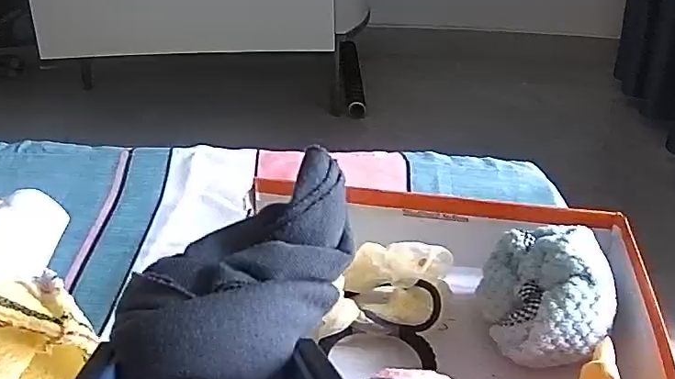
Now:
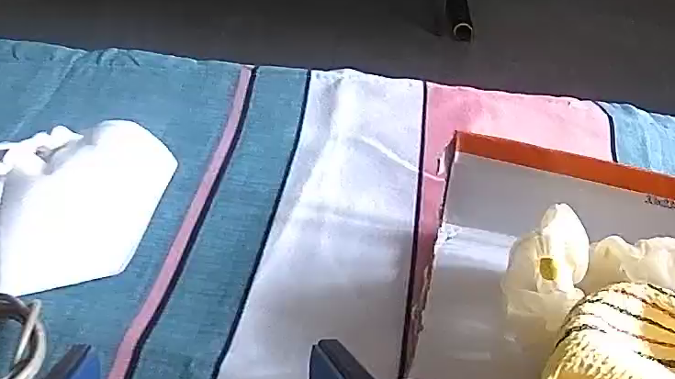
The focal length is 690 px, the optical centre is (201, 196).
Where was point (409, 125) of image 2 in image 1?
[243, 182]
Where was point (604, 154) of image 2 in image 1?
[400, 188]
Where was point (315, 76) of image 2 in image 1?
[175, 152]
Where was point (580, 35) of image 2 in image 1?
[469, 101]
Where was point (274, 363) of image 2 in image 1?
hidden
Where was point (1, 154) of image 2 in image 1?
out of view
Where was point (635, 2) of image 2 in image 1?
[524, 65]
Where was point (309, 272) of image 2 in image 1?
hidden
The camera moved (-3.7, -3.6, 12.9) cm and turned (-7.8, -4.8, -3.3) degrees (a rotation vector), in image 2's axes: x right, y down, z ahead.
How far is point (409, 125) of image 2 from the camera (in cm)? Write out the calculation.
Match in image 1: (243, 182)
Lens distortion: too large to triangulate
Depth ≈ 35.7 cm
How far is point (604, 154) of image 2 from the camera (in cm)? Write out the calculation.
Match in image 1: (400, 188)
Lens distortion: too large to triangulate
Depth ≈ 32.5 cm
